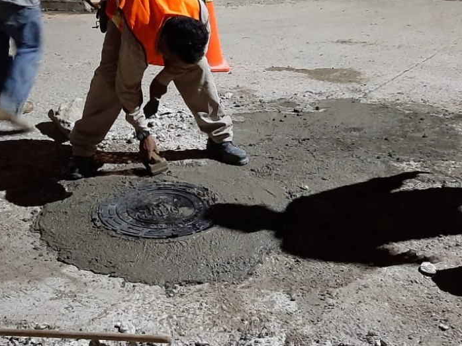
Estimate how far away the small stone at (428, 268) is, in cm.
296.3
